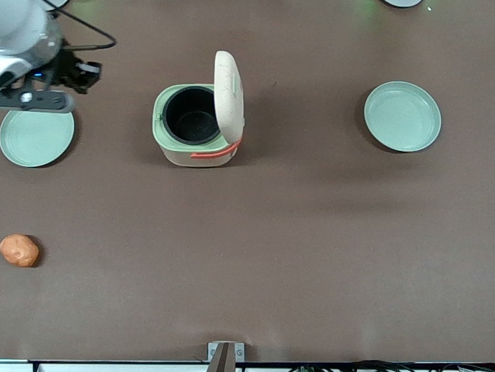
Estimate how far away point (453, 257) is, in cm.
102.6
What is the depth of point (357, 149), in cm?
112.3
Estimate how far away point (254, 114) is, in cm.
116.8
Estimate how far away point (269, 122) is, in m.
1.16
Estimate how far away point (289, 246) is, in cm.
104.2
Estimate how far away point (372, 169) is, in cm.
110.4
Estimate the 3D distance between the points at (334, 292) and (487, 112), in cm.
63.7
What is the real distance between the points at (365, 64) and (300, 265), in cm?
58.1
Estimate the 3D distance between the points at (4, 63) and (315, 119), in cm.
79.9
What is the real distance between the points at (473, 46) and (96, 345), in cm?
125.4
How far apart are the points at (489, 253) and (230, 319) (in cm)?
62.8
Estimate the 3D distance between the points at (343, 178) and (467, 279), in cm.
35.9
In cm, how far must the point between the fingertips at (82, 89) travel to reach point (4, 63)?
23.0
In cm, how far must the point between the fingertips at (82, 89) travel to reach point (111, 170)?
38.0
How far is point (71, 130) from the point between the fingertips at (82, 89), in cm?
39.8
